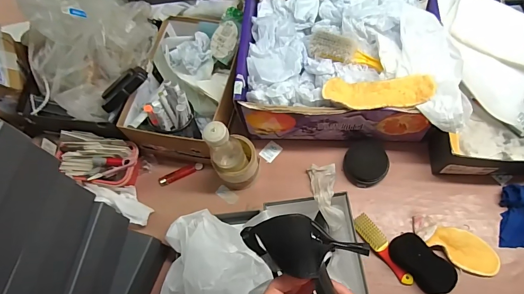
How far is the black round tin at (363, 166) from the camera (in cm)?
70.3
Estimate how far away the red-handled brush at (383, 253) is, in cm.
64.8
